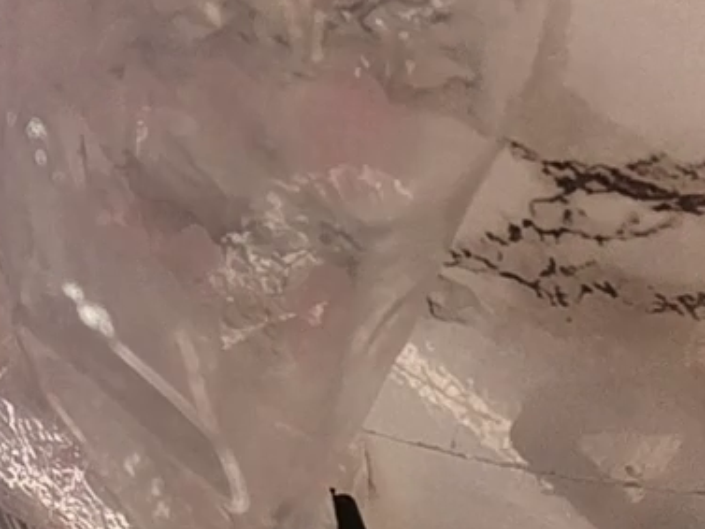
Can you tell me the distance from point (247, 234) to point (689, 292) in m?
0.101

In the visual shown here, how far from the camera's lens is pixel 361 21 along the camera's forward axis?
0.405 feet

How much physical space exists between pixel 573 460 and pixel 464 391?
2.4 cm

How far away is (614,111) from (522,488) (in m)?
0.066

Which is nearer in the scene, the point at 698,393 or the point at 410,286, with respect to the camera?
the point at 698,393

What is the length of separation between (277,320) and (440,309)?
0.149ft

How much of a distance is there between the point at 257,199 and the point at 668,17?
0.323 ft

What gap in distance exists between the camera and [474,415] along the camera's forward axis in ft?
0.375

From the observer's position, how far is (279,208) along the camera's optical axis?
14.5cm

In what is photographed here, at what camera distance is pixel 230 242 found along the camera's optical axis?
0.157 meters

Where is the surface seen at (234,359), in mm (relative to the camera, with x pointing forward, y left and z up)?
(158, 29, -24)

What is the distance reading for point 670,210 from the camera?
87mm

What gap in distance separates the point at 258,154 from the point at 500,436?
0.083 meters

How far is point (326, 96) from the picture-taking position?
132 millimetres

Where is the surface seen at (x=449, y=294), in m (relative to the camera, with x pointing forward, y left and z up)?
(0.116, -0.018, -0.005)

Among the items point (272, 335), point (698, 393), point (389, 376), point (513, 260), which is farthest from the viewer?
point (272, 335)

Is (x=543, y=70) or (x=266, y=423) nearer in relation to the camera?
(x=543, y=70)

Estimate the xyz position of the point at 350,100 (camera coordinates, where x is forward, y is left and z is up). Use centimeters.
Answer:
(12.7, 0.0, 3.3)

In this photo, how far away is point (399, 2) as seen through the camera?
11.7 cm

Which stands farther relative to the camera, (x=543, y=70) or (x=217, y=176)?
(x=217, y=176)

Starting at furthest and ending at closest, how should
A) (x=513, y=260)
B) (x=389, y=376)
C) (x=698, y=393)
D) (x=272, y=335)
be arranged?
(x=272, y=335), (x=389, y=376), (x=513, y=260), (x=698, y=393)

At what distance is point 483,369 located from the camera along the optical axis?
113 millimetres

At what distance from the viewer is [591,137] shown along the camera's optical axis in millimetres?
94
